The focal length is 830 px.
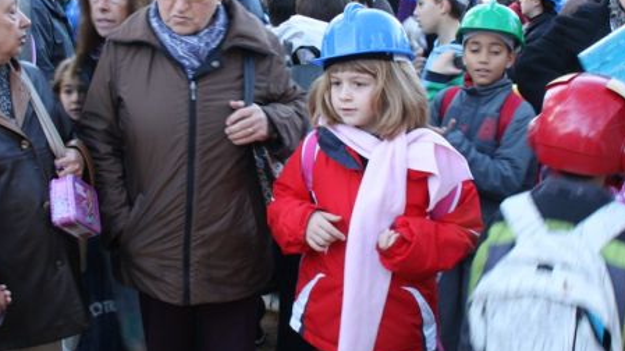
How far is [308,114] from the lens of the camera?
314cm

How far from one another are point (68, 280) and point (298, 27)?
1890 mm

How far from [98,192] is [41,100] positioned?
0.39m

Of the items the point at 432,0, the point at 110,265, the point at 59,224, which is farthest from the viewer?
the point at 432,0

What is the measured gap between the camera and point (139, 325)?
3.47m

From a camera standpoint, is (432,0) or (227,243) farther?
(432,0)

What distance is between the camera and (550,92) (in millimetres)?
2169

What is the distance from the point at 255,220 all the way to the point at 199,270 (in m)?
0.28

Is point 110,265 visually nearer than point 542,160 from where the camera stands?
No

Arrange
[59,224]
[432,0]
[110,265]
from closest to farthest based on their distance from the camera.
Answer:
[59,224] < [110,265] < [432,0]

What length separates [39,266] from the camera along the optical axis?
275 centimetres

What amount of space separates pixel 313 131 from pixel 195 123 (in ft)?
1.36

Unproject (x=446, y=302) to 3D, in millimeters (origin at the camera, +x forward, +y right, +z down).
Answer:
(3933, 624, 595)

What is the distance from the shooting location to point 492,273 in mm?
2211

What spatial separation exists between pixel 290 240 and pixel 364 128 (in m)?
0.46

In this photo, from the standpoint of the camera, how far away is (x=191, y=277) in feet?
9.63

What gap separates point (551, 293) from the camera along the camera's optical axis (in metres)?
2.08

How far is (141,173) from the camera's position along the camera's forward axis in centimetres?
295

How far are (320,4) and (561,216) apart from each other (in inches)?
98.5

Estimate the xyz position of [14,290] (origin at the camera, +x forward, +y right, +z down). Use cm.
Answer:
(273, -99, 38)

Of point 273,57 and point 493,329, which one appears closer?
point 493,329

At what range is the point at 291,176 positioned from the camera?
2899 mm

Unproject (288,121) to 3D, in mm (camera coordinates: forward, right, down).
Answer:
(3004, -86, -194)
